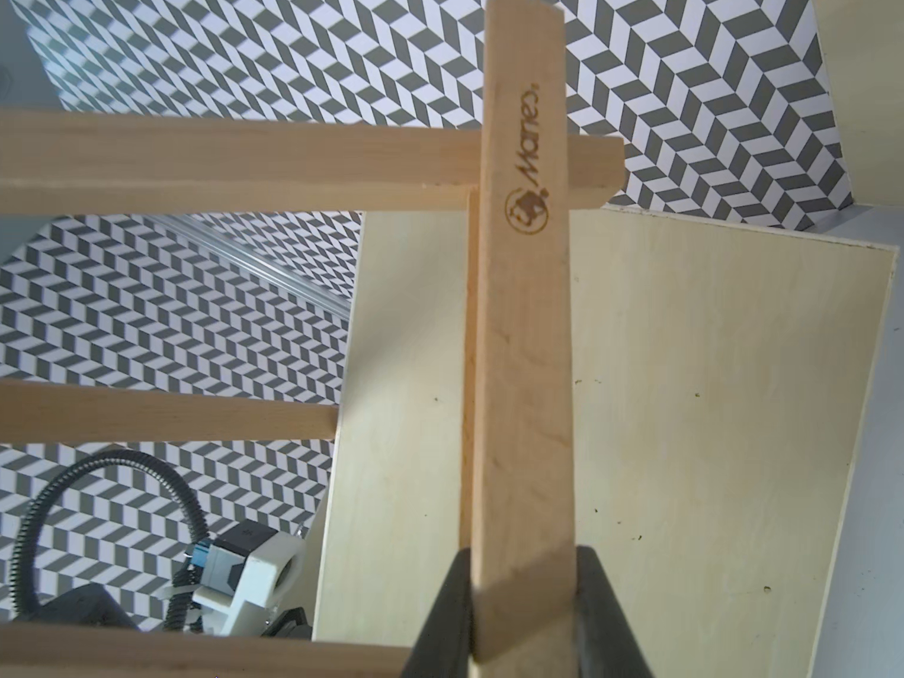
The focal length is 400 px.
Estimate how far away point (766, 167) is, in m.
0.433
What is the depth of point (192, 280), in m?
0.799
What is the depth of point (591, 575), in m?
0.078
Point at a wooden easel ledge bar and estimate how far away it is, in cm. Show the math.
Position in the image: (28, 176)
Edge pixels: (194, 118), (194, 212)
Size in pixels = 212 − 118 = 94 px
Physical size ≈ 2.1 cm
Depth = focal length × physical size ÷ size in pixels = 400 × 2.1 ÷ 94 = 8.9 cm
